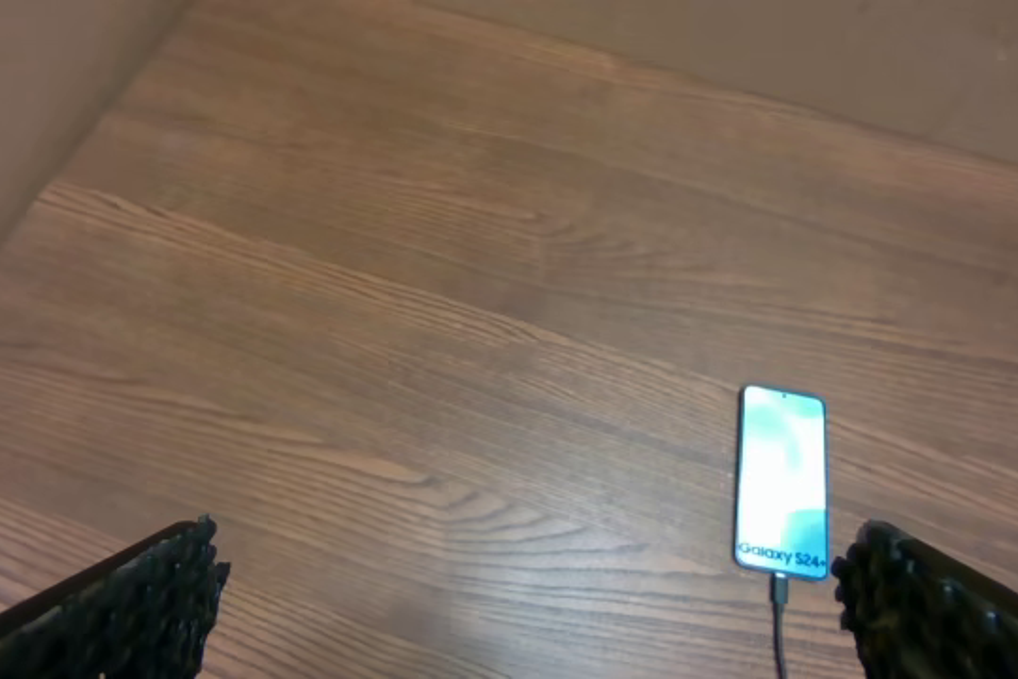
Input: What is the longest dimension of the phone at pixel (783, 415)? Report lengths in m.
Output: 0.158 m
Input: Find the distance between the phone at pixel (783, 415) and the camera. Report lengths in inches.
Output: 21.5 in
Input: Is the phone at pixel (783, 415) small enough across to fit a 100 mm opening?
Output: yes
